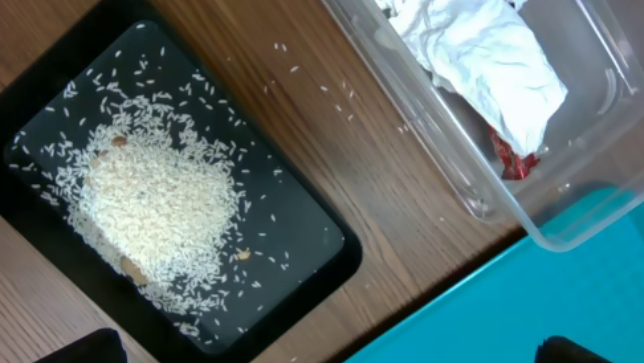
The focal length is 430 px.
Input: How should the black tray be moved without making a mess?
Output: Keep it level and move it slowly so the loose grains don't slide off.
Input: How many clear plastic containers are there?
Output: One
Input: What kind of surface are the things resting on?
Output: They are on a brown surface with a wood grain.
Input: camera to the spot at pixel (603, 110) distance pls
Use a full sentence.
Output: Looking through the camera, the spot at pixel (603, 110) is about 369 mm away.
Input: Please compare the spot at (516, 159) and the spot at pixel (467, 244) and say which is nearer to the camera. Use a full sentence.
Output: Looking at the spot at (516, 159) and the spot at pixel (467, 244), what sits nearer the lens is the spot at (516, 159).
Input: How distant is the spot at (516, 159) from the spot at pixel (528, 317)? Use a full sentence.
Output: distance from the spot at pixel (528, 317) to the spot at (516, 159) is roughly 167 mm
